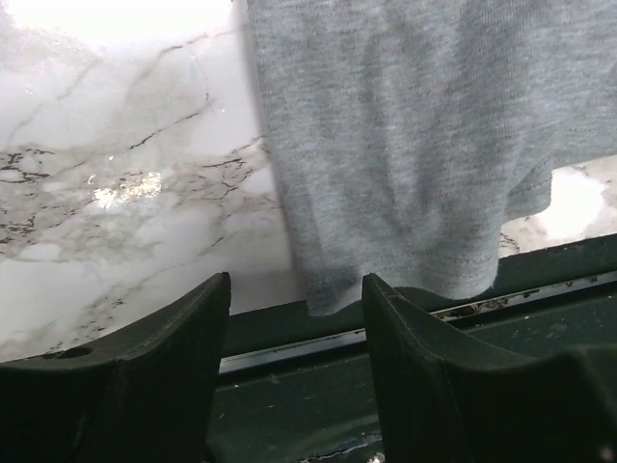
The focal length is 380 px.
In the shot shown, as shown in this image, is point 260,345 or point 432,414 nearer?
point 432,414

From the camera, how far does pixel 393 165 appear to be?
0.467 ft

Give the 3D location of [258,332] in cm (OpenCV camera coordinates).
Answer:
(-2.3, 4.3, 16.8)

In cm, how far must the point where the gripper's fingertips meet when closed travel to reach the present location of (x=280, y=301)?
1.7

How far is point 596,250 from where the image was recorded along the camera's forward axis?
7.19 inches

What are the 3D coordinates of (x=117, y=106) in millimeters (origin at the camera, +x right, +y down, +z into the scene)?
(-62, -41, 119)

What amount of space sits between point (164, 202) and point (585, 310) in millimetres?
215

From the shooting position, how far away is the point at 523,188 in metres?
0.148

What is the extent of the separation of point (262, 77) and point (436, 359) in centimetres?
9.9

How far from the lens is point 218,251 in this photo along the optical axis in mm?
146

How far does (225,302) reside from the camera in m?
0.140

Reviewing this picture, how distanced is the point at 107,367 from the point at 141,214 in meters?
0.083

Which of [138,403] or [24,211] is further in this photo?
[24,211]

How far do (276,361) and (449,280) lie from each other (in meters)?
0.087

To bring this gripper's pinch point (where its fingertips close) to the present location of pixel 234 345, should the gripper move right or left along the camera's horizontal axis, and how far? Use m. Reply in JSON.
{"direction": "left", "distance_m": 0.028}

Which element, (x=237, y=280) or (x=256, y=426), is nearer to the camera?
(x=237, y=280)

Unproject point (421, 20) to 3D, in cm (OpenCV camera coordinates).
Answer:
(3.6, -7.1, 12.3)

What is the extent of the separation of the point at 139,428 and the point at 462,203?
0.387ft

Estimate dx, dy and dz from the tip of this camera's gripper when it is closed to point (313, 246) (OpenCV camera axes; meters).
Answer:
(0.007, -0.015, 0.001)

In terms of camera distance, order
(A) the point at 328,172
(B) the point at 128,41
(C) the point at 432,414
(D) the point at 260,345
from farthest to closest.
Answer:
(D) the point at 260,345, (A) the point at 328,172, (B) the point at 128,41, (C) the point at 432,414

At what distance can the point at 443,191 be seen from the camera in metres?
0.137

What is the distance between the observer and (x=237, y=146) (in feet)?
0.429

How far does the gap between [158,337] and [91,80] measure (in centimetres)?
8.3

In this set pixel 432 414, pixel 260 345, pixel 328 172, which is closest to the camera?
pixel 432 414

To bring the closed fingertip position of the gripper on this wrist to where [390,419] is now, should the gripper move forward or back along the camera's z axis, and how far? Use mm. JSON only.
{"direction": "back", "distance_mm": 51}

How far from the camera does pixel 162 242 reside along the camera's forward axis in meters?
0.141

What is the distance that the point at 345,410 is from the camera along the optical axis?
0.644 feet
